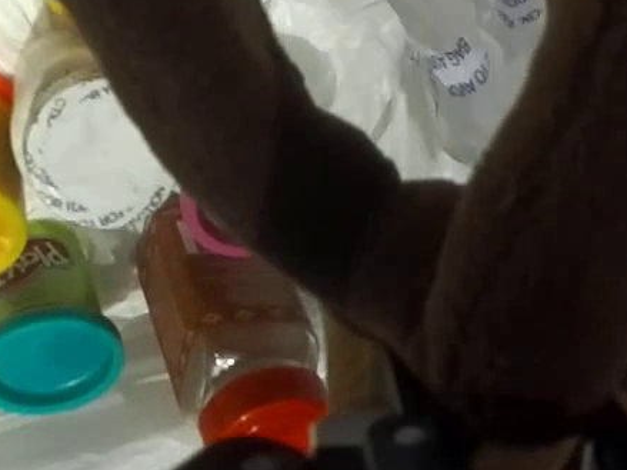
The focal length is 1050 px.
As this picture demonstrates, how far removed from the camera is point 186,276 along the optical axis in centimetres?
35.0

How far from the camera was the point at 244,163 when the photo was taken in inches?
5.91

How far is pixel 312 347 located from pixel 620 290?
0.23 m

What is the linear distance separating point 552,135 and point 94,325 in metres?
0.25

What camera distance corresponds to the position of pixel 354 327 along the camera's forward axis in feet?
0.51

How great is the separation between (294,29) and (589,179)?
24.3 centimetres

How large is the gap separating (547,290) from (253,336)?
8.63 inches

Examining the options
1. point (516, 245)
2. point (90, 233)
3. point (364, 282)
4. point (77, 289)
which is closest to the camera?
point (516, 245)

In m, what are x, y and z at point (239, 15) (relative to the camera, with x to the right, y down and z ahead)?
(-0.010, -0.031, 0.146)

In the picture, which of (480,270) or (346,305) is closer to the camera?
(480,270)

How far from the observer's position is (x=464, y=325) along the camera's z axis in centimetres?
13.3

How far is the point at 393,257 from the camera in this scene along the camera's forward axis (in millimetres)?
150

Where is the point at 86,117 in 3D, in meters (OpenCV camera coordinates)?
(-0.057, -0.029, 0.261)

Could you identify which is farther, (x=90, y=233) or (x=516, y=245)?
(x=90, y=233)

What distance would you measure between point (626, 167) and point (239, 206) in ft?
0.19

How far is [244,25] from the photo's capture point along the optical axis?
147 mm

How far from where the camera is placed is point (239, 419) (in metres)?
0.33

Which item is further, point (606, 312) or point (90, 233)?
point (90, 233)

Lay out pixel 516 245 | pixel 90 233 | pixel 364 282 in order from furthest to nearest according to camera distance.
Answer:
1. pixel 90 233
2. pixel 364 282
3. pixel 516 245

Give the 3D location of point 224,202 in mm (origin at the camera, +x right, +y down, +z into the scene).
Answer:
(-13, -5, 154)

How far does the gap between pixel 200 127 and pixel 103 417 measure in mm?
275

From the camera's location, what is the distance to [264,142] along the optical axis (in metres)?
0.15

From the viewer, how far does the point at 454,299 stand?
0.13 meters
